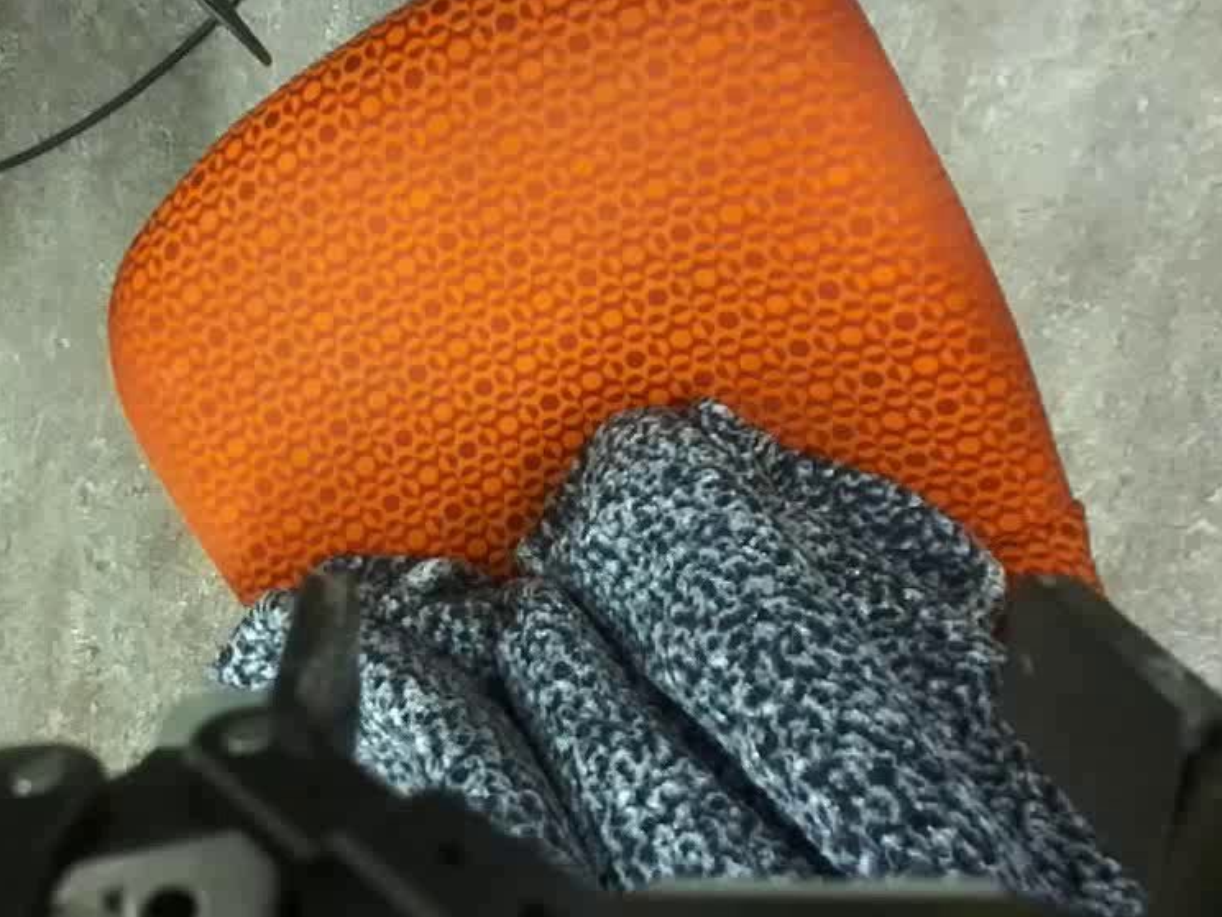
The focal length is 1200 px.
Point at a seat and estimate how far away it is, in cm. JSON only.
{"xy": [580, 207], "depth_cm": 70.6}
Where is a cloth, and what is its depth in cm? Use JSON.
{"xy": [697, 705], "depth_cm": 53.9}
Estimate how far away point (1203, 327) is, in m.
1.141
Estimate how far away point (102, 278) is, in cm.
131.0
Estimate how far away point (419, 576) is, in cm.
76.0
